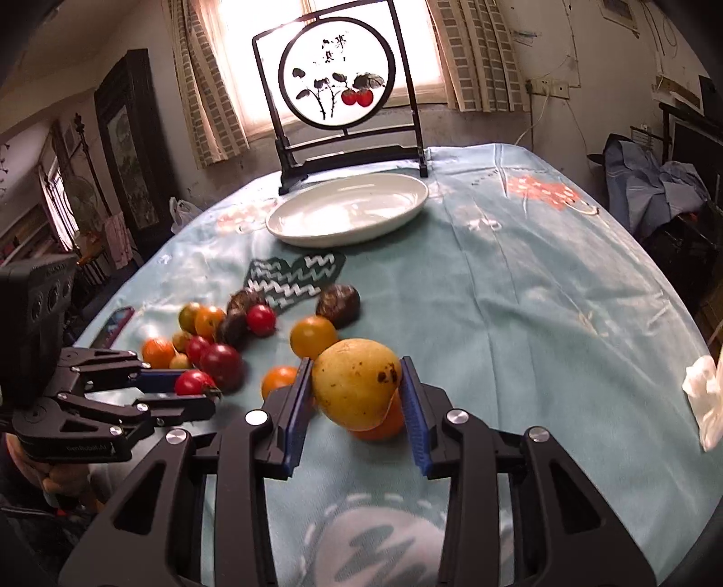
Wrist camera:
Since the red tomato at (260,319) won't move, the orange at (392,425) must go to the left in the image to meet it.
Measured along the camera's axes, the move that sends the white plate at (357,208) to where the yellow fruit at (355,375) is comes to 0 cm to the left, 17 cm down and 34 cm back.
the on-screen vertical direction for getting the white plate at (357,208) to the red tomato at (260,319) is down
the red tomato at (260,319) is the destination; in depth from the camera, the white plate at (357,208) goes closer
